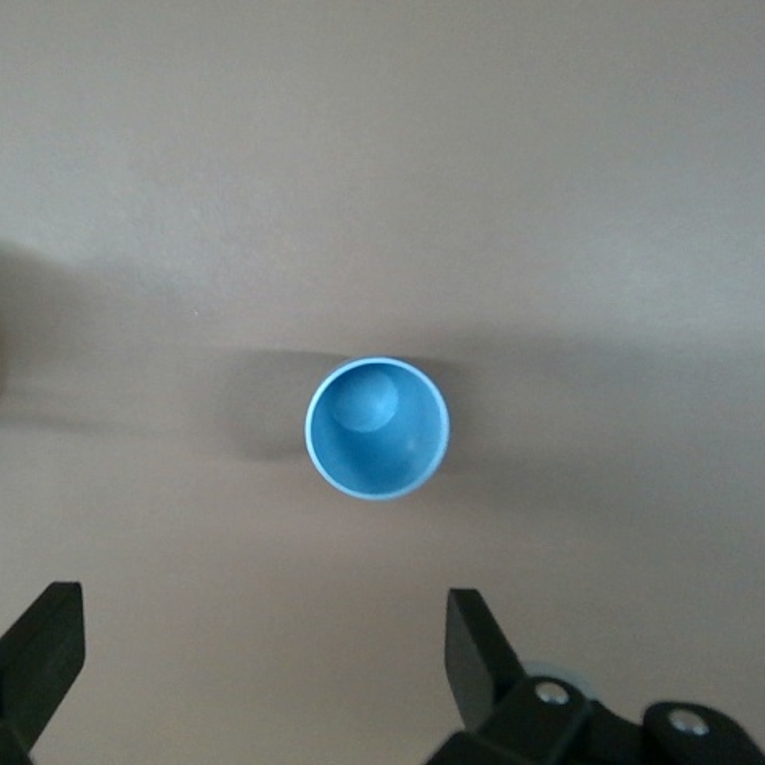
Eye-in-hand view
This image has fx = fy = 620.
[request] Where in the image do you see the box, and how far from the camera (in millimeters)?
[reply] Not in frame.
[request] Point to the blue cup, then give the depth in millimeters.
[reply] [376, 431], 441 mm
